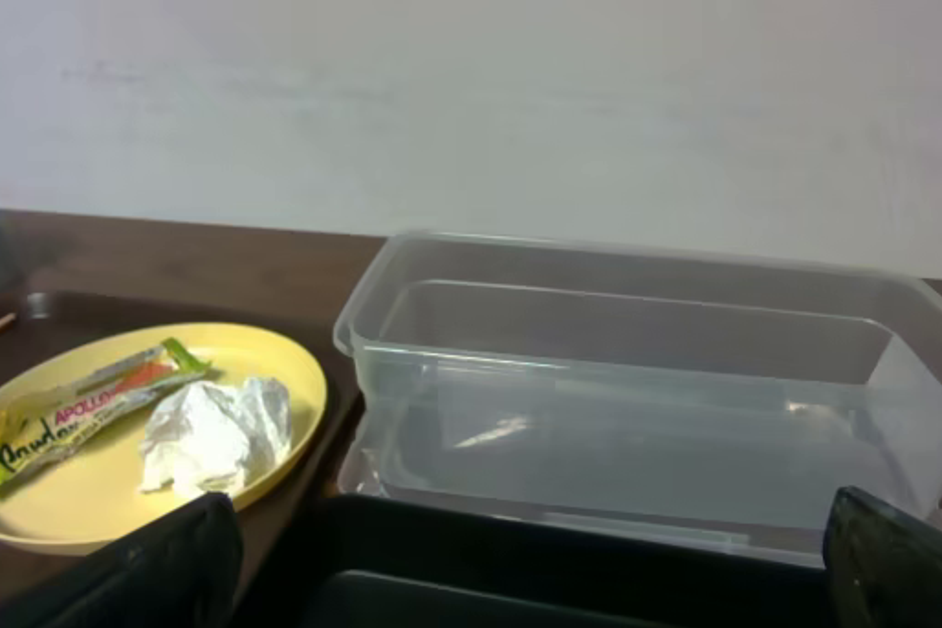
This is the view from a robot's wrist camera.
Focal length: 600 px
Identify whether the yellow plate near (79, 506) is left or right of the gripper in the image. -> My answer: left.
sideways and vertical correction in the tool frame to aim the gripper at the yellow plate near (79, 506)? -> Move 8.7 inches left and 5.2 inches down.
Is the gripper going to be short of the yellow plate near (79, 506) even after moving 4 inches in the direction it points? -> yep
